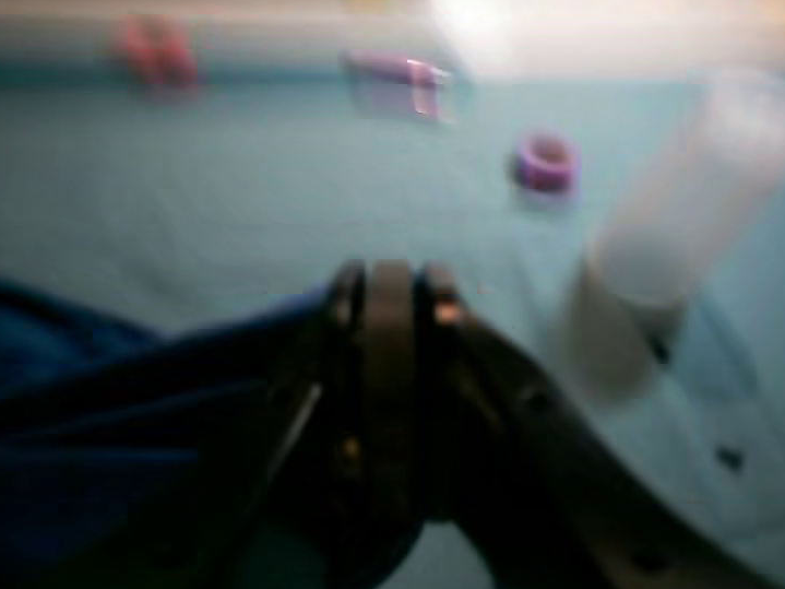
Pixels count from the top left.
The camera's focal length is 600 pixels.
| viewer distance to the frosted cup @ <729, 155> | 32.3 cm |
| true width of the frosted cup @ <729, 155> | 6.8 cm |
